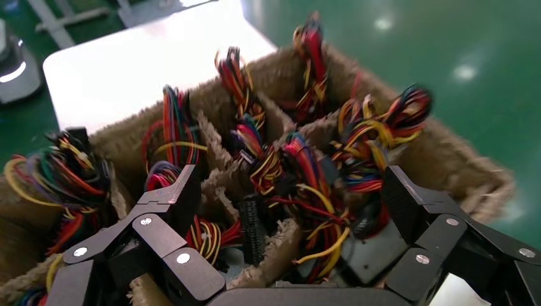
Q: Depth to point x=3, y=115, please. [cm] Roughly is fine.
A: I'd estimate 147cm.
